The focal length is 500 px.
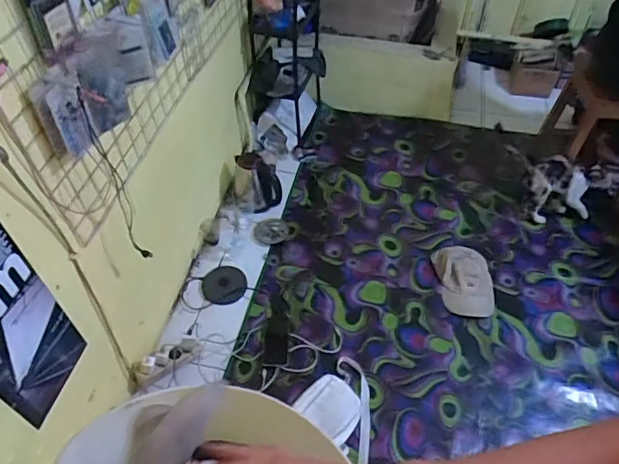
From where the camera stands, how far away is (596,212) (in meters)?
1.938

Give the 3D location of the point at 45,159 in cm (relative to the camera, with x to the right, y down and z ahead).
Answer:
(-47.5, -13.1, 90.3)

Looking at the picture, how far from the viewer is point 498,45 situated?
2.511 meters

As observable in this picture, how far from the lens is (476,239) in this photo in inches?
72.57

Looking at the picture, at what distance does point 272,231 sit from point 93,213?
2.528 ft

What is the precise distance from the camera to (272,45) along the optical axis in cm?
173.8

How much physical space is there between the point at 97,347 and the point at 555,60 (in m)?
2.248

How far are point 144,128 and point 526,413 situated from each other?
1.281 m

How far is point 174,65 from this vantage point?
1269mm

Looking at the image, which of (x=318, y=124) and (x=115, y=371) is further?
(x=318, y=124)

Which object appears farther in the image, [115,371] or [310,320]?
[310,320]

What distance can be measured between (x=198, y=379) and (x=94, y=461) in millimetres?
747

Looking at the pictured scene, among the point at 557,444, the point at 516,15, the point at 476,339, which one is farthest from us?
the point at 516,15

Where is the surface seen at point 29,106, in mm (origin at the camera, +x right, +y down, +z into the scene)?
(-463, -209, 833)

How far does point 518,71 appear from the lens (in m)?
2.426

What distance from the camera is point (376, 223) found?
1.860 metres

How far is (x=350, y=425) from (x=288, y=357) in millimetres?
268

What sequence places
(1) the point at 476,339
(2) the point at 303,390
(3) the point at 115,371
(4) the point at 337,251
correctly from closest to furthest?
1. (3) the point at 115,371
2. (2) the point at 303,390
3. (1) the point at 476,339
4. (4) the point at 337,251

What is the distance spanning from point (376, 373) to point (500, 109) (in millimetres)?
1553

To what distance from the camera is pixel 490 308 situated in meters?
1.620

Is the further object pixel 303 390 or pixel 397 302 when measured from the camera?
pixel 397 302

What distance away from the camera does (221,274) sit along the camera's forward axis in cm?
168.3

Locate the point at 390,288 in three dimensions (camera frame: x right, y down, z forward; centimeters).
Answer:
(26.8, 18.8, 166.6)
